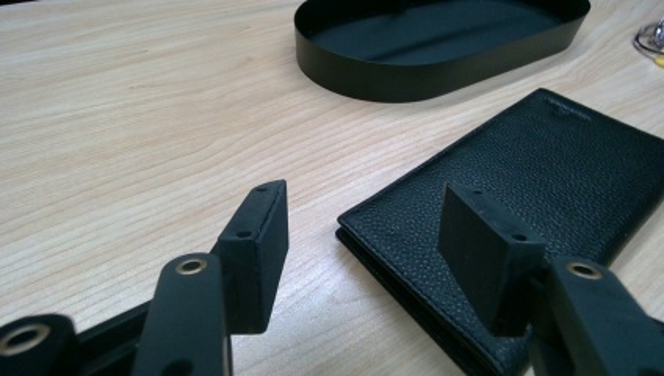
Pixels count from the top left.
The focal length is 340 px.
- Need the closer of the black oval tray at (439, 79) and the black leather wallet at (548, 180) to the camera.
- the black leather wallet
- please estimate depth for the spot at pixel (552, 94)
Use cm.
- 23.0 cm
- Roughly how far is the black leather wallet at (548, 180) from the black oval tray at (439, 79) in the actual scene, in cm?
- 10.7 cm
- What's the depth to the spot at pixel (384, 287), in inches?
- 6.0 in
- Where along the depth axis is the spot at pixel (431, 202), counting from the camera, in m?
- 0.168 m
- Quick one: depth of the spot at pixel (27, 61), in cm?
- 27.5 cm
